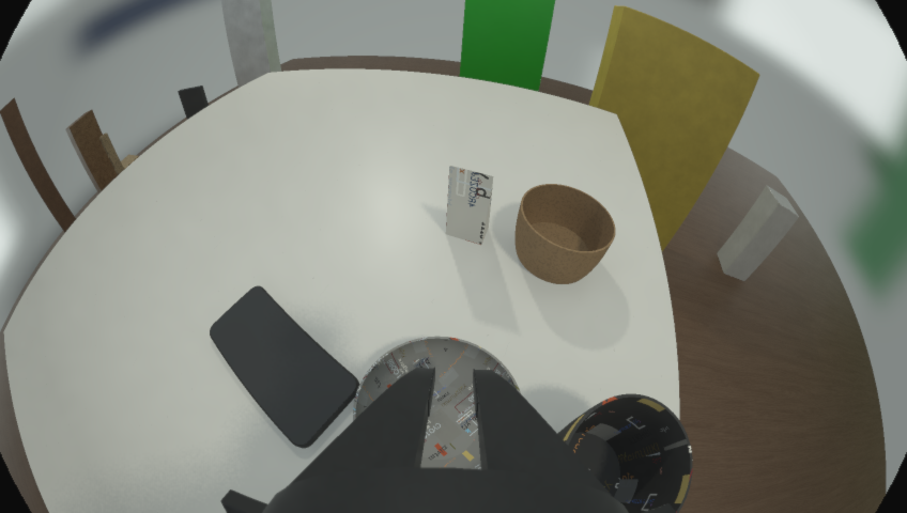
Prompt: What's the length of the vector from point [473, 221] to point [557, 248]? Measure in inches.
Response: approx. 4 in

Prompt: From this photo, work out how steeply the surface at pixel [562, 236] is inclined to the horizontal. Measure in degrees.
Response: approx. 0 deg

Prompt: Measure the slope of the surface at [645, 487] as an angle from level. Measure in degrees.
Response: approx. 83 deg

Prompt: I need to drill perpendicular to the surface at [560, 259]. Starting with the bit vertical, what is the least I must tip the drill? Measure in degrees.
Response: approx. 89 deg

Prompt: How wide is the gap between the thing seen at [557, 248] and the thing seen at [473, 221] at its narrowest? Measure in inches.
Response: approx. 1 in

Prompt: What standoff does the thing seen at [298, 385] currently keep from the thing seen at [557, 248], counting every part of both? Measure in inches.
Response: approx. 8 in

